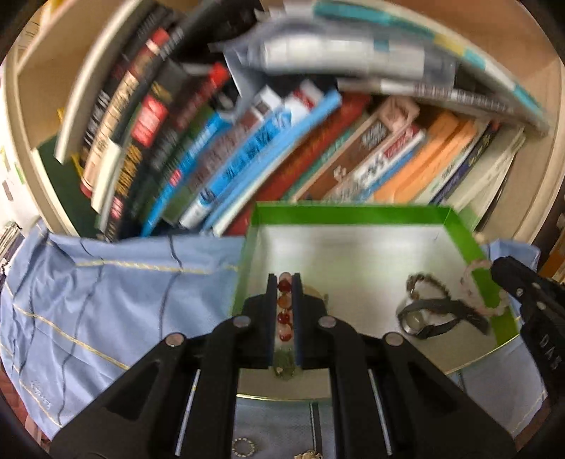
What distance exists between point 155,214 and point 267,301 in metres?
0.22

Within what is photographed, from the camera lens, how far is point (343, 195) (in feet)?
0.81

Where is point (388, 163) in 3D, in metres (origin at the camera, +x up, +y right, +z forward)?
(0.067, 0.116, 0.212)

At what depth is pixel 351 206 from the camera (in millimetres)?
246

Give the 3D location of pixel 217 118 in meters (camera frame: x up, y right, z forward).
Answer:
(0.093, -0.057, 0.168)

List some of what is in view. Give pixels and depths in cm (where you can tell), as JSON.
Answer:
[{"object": "red-beaded bracelet", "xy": [284, 318]}, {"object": "green tray", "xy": [470, 244]}, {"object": "cloth", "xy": [106, 293], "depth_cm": 23.3}]

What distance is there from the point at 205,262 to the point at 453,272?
1.123ft

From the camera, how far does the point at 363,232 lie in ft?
0.89

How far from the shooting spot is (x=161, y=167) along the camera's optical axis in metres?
0.20

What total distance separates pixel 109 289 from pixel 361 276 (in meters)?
0.36

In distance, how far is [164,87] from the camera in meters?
0.12

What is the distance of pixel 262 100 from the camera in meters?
0.19

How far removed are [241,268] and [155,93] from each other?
163mm

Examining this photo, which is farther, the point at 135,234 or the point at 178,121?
the point at 135,234

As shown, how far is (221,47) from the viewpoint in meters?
0.13

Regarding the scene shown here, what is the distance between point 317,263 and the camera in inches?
10.80

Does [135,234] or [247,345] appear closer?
[247,345]
